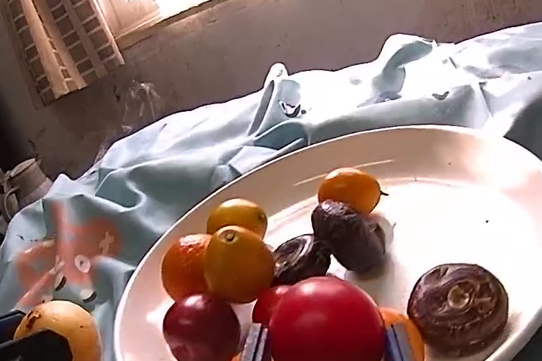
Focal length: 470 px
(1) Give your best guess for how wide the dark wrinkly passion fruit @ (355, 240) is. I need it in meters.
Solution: 0.026
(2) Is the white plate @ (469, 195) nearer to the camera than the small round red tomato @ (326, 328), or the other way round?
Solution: small round red tomato
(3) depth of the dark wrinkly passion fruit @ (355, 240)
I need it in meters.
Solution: 0.234
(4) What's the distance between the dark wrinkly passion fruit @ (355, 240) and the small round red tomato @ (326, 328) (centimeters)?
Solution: 12.7
